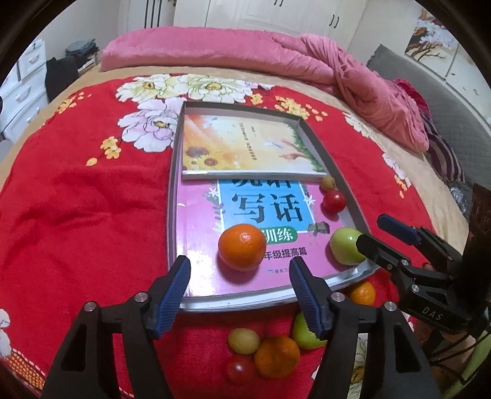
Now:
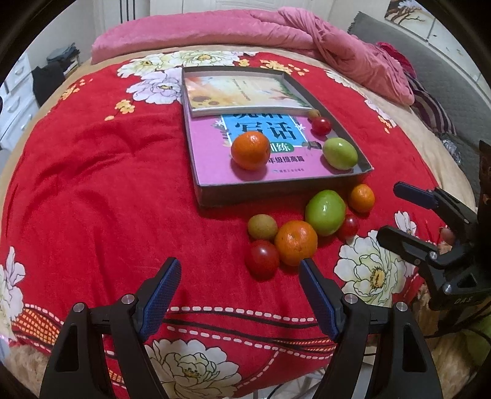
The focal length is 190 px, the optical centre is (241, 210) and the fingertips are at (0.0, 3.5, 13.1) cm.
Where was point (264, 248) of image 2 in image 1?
[240, 365]
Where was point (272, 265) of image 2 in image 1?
[247, 380]
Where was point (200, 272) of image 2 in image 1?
[173, 379]
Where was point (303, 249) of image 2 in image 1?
[281, 370]
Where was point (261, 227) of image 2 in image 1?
[242, 343]
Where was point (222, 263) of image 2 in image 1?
[196, 374]
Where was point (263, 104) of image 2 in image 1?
[270, 169]
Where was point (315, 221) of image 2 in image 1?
[301, 339]
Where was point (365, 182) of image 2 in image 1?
[368, 280]
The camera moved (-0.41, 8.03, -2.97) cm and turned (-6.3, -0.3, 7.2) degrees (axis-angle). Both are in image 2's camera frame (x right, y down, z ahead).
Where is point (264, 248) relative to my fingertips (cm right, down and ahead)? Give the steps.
Same point in image 1: (240, 365)
Lens distortion: too large to triangulate
Estimated depth: about 15.7 cm
Right of the camera = (x - centre x) * depth / focal length = (264 - 241) * 15.7 / 190 = 1.9 cm
Down from the camera = (y - centre y) * depth / focal length = (248 - 210) * 15.7 / 190 = 3.1 cm
Offset = (right, down, depth) - fingertips = (1.9, 3.1, 15.7) - (0.0, 3.5, 13.1) = (1.9, -0.4, 2.6) cm
Would closing now pinch that exact spot? no
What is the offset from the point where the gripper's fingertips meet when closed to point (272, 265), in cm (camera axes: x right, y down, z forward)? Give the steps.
Same point in image 1: (247, 380)
Lens distortion: too large to triangulate
Estimated depth: about 15.4 cm
Right of the camera: about 2.6 cm
Down from the camera: about 4.7 cm
Offset = (right, down, depth) - fingertips = (2.6, 4.7, 15.4) - (0.0, 3.5, 13.1) = (2.6, 1.2, 2.3) cm
Would closing now pinch that exact spot? no
